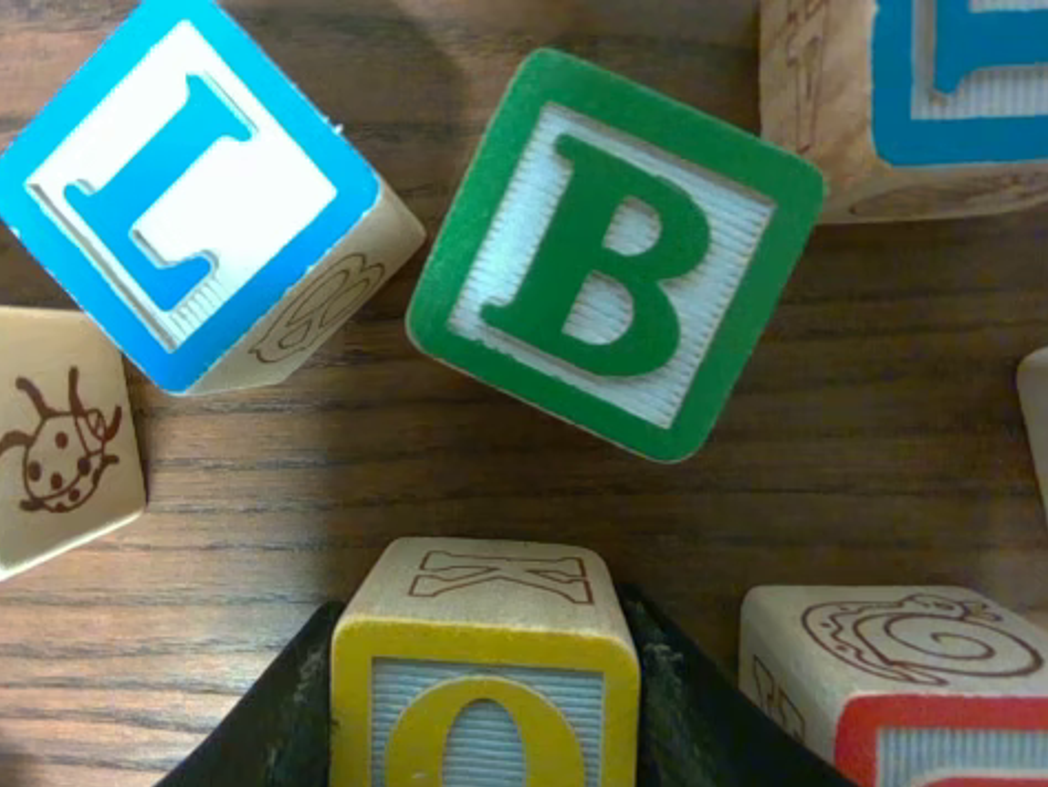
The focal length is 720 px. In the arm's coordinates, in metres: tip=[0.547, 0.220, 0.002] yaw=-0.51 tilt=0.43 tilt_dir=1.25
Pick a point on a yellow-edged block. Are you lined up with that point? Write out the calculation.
Yellow-edged block: at (485, 670)
Spot straight below the gripper: (460, 657)
Offset right in the picture ≈ 0.005 m
Offset up in the picture ≈ 0.008 m
Picture right, in the arm's axes = (cos(yaw), sin(yaw)) = (cos(-0.51), sin(-0.51)) = (0.873, -0.488)
Picture up, in the arm's axes = (-sin(yaw), cos(yaw)) = (0.488, 0.873)
Move = offset right × picture right + offset up × picture up = 0.005 × (0.873, -0.488) + 0.008 × (0.488, 0.873) = (0.008, 0.005) m
Target = tip + move = (0.547, 0.220) + (0.008, 0.005) = (0.555, 0.225) m
Distance to move = √(0.008² + 0.005²) = 0.009 m
Lined up (within 0.02 m)? 0.009 < 0.02, so yes
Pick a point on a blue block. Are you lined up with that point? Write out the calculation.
Blue block: at (142, 197)
Spot straight below the gripper: (460, 657)
Offset right in the picture ≈ -0.029 m
Offset up in the picture ≈ 0.054 m
Picture right, in the arm's axes = (cos(yaw), sin(yaw)) = (cos(-0.51), sin(-0.51)) = (0.873, -0.488)
Picture up, in the arm's axes = (-sin(yaw), cos(yaw)) = (0.488, 0.873)
Move = offset right × picture right + offset up × picture up = -0.029 × (0.873, -0.488) + 0.054 × (0.488, 0.873) = (0.001, 0.061) m
Target = tip + move = (0.547, 0.220) + (0.001, 0.061) = (0.548, 0.281) m
Distance to move = √(0.001² + 0.061²) = 0.061 m
Lined up (within 0.02 m)? 0.061 ≥ 0.02, so no
